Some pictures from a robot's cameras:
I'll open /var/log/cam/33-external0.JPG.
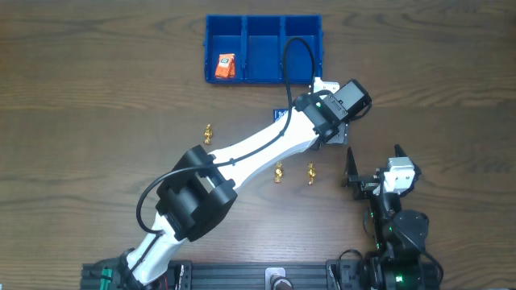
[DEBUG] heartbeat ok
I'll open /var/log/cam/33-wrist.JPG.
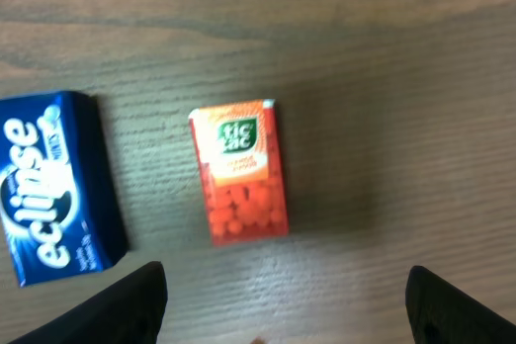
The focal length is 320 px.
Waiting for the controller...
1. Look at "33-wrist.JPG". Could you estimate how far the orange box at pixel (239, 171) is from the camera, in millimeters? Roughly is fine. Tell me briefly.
142 mm.
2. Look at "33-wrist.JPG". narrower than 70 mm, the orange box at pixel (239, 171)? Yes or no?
yes
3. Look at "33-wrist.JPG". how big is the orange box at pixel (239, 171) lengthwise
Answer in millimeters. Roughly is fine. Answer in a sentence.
I'd guess 61 mm.
